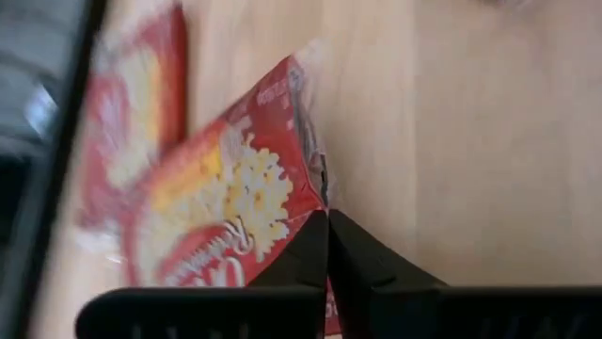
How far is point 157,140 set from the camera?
0.675ft

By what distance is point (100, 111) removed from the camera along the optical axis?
0.840 ft

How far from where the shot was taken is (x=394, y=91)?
0.135 metres

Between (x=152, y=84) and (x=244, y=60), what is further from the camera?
(x=152, y=84)

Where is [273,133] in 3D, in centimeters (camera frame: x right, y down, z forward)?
(-1.3, -1.7, 13.6)

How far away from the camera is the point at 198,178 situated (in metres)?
0.164

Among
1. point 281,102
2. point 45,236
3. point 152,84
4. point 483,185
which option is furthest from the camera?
point 45,236

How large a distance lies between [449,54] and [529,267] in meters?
0.086

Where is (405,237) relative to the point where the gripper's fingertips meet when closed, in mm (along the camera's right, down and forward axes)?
(30, 7, 11)

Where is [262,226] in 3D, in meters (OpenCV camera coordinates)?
(-0.018, 0.024, 0.134)

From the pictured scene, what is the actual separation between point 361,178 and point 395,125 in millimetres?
27

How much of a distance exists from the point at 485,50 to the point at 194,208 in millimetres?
153

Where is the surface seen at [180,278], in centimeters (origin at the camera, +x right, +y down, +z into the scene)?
(-6.5, 5.6, 16.1)

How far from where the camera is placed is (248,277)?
0.445 feet

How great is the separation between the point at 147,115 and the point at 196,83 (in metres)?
0.043

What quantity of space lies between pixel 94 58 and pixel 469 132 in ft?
1.118

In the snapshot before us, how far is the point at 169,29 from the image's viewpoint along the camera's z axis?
226 millimetres

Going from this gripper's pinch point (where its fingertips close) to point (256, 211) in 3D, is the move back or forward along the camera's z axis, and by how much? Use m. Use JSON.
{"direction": "forward", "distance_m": 0.028}

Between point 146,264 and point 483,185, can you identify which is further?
point 146,264

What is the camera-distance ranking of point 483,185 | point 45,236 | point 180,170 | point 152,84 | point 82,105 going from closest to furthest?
1. point 483,185
2. point 180,170
3. point 152,84
4. point 45,236
5. point 82,105

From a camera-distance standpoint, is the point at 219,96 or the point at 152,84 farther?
the point at 152,84

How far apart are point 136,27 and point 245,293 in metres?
0.322

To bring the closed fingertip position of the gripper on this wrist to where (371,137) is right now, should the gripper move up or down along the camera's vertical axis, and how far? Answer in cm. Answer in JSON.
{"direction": "up", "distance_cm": 3.5}

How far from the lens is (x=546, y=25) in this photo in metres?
0.110

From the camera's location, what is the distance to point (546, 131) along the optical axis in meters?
0.103

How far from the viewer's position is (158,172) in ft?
0.609

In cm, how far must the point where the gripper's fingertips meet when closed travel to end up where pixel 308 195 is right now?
1.8
